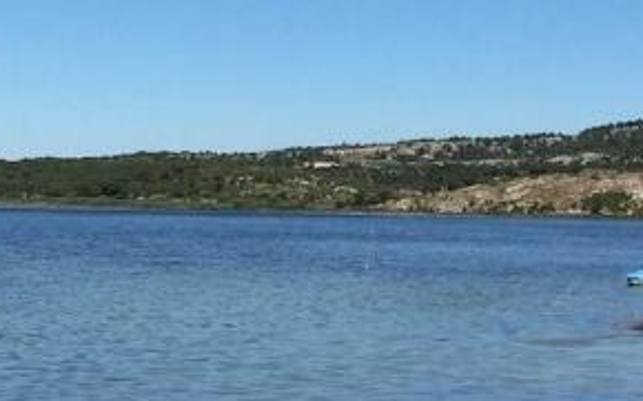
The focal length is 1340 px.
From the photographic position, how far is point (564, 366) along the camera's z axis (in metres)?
35.2

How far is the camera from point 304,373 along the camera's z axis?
105 feet

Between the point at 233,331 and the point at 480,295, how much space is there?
864 inches

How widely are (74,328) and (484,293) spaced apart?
26350mm

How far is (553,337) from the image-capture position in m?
43.1

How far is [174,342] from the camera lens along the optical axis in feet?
127

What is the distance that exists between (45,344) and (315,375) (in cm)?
958

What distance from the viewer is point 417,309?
176ft

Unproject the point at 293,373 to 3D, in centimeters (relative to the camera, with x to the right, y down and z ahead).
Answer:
(-66, 413, 3182)

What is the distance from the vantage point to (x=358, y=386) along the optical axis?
98.2 feet

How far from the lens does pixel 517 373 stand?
3345 centimetres

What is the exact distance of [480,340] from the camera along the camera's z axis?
41.5 metres

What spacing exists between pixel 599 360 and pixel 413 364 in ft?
19.0

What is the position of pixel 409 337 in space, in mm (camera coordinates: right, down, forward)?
(2716, 4277, 41676)

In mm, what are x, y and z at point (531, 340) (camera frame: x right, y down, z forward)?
(6534, 4372, 42082)

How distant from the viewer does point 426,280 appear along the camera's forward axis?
73.8 metres
